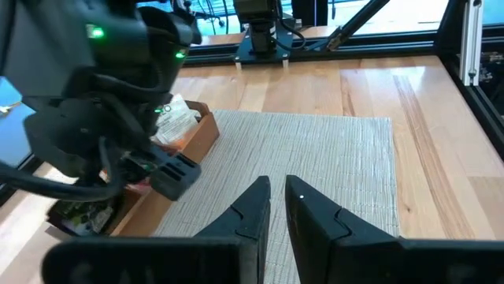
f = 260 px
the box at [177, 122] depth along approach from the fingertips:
261 millimeters
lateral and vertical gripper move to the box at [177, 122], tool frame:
122 millimeters left; 41 millimeters down
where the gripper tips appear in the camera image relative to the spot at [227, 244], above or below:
above
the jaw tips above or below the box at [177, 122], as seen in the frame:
below
